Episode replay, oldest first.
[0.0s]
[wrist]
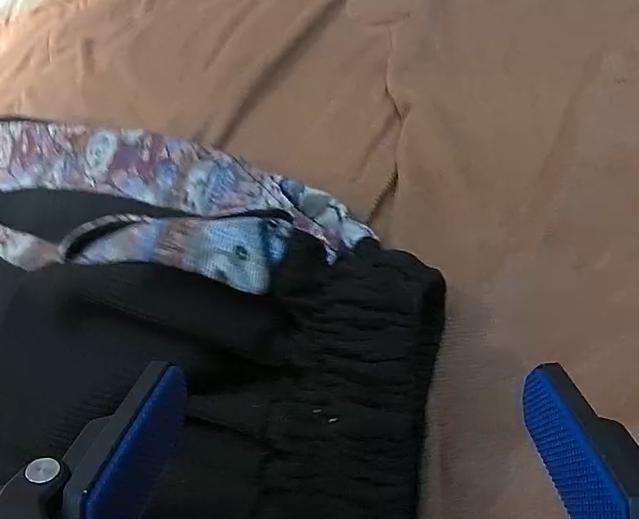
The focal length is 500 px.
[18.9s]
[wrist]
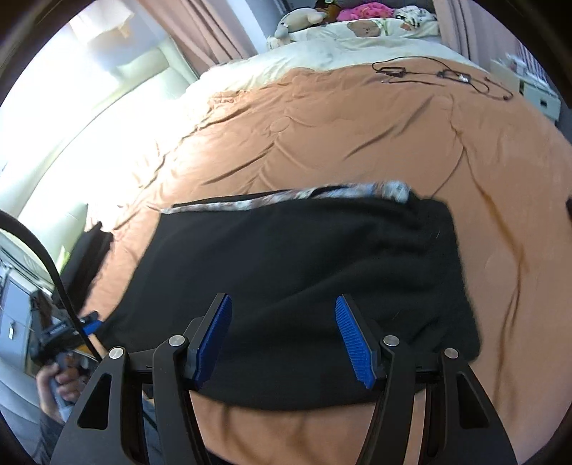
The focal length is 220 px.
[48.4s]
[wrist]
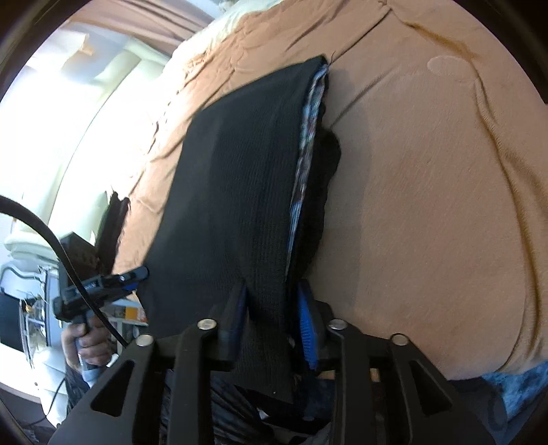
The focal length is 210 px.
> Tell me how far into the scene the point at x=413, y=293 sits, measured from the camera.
About 0.091 m
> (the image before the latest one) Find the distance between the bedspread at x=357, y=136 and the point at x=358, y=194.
About 0.153 m
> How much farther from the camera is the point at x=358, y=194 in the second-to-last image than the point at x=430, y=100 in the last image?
0.155 m
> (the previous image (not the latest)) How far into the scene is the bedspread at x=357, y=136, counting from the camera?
About 0.343 m
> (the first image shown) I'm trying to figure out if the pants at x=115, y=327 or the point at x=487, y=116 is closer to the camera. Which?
The pants at x=115, y=327
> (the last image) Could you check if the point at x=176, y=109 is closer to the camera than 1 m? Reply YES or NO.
YES
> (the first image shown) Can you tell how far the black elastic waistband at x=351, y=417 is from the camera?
About 0.168 m
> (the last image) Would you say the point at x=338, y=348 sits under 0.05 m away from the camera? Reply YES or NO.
NO
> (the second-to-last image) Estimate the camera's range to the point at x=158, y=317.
About 0.276 m
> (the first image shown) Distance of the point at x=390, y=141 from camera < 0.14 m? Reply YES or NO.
NO
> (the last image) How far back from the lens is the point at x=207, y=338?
About 0.071 m
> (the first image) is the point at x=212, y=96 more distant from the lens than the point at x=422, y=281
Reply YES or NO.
YES
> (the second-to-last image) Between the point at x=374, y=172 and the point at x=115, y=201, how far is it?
About 0.802 m
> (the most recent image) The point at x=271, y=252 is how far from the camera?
About 0.122 m
